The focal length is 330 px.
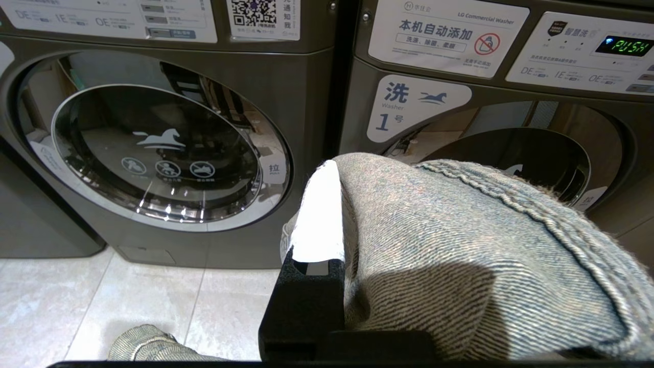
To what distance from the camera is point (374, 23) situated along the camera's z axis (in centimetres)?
47.3

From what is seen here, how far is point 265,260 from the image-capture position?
3.728 feet

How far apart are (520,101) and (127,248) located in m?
1.132

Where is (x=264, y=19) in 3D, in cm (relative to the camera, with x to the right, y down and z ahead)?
(-9.0, -23.2, 47.7)

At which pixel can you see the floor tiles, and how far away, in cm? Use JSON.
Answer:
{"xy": [102, 291], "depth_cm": 110.5}

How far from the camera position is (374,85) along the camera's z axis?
54.4cm

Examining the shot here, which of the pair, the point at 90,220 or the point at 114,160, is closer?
the point at 114,160

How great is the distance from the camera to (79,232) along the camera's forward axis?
106.4 centimetres

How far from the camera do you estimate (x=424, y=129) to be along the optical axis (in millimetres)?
605

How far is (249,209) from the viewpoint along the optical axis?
2.835 ft

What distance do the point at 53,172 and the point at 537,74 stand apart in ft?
3.171

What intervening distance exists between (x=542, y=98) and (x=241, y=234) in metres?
0.795

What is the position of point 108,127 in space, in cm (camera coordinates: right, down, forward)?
(-43.3, -10.8, 65.7)

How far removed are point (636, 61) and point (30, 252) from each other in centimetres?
159.6

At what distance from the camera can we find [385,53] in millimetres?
497

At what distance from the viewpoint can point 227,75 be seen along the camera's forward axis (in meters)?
0.548

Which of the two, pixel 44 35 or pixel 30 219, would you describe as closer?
pixel 44 35

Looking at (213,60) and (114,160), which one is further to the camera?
(114,160)
